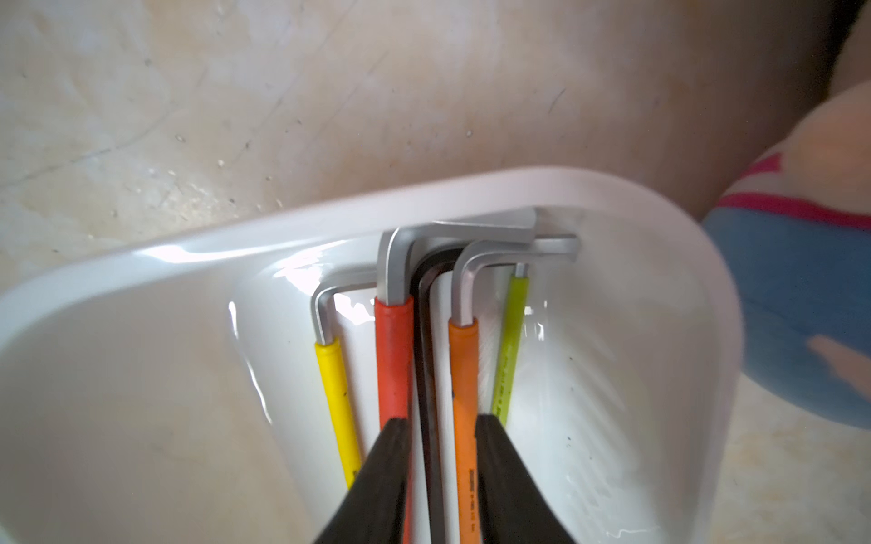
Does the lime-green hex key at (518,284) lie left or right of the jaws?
right
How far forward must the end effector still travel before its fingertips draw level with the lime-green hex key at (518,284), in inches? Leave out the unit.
1.7
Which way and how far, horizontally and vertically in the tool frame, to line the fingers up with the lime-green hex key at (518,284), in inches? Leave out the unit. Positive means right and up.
[1.3, 1.2]
